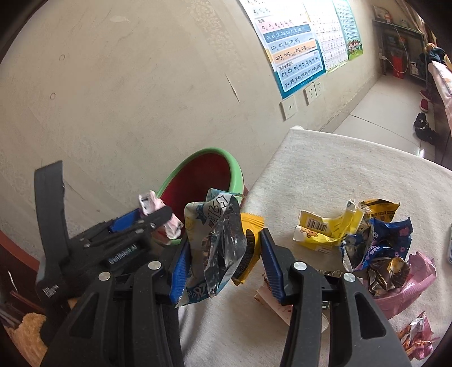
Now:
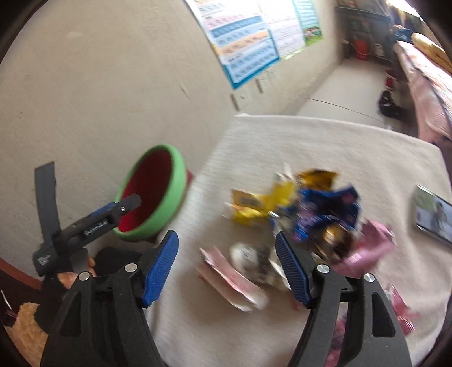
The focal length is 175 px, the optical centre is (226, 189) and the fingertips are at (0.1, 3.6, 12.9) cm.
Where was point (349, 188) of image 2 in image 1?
[407, 221]
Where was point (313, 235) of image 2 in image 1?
[374, 265]
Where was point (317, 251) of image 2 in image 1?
[380, 281]
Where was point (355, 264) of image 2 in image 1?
[407, 294]
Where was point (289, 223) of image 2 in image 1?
[353, 251]
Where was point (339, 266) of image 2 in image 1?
[391, 294]
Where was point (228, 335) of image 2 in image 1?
[275, 356]
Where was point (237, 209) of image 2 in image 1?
[307, 232]
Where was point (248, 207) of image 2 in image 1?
[316, 231]
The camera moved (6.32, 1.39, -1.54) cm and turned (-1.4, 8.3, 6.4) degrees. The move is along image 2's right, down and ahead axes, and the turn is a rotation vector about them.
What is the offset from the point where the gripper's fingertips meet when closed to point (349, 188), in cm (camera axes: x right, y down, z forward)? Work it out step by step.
Same point in image 1: (407, 221)
Lens distortion: too large to triangulate
Estimated depth ≈ 17.6 cm
Right of the camera ≈ 15.3 cm
Down from the camera ≈ -0.2 cm
Offset = (right, down, depth) − fingertips = (15.3, -0.2, 17.6) − (0.1, 3.6, 12.9) = (15.2, -3.8, 4.7) cm
If I closed now, would that point be between the fingertips? no
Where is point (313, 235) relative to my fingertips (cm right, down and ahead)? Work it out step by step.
Same point in image 1: (374, 265)
Lens distortion: too large to triangulate
Estimated depth ≈ 18.0 cm
Right of the camera ≈ 10.1 cm
Down from the camera ≈ 5.3 cm
Offset = (right, down, depth) − fingertips = (10.1, 5.3, 18.0) − (0.1, 3.6, 12.9) = (10.0, 1.7, 5.1) cm
If I closed now, would that point be between the fingertips? no
